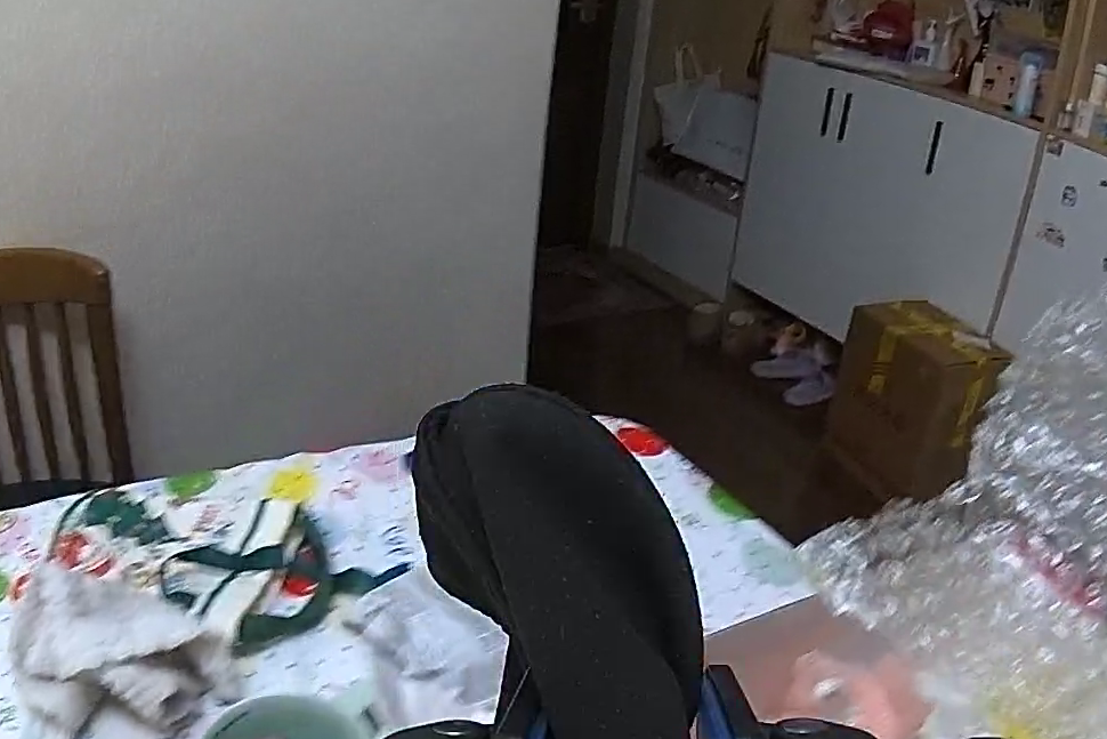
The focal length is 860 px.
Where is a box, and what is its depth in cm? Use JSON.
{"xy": [918, 378], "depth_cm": 194.6}
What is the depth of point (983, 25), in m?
2.120
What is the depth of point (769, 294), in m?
2.726
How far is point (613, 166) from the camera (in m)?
3.201
